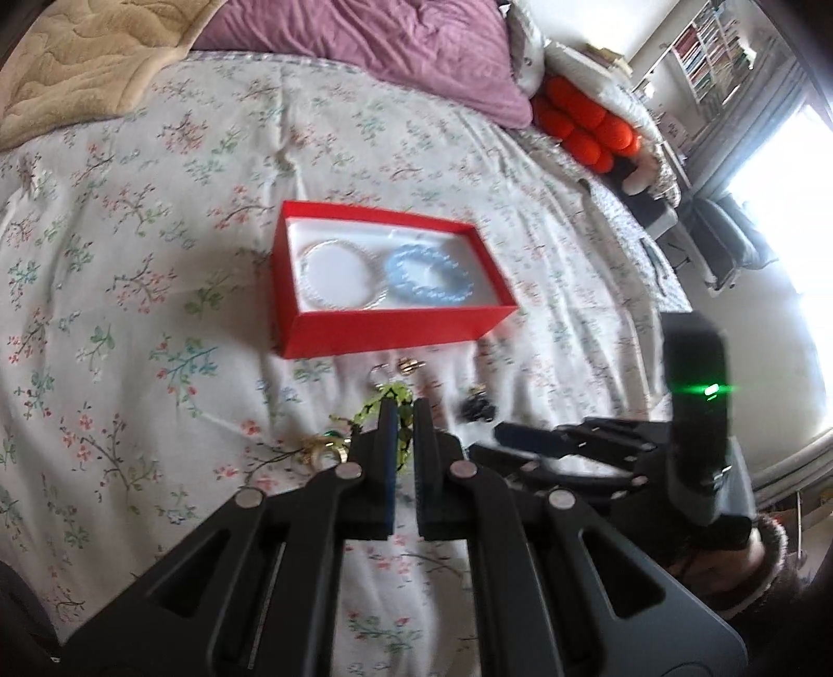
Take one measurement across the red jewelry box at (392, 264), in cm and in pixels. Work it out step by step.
Actual size ≈ 10.7 cm
Opposite edges: (389, 210), (399, 348)
Size in pixels = √((399 - 389)² + (348 - 210)²) = 138 px
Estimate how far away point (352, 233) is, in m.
0.233
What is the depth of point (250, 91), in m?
0.274
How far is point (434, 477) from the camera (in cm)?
7.8
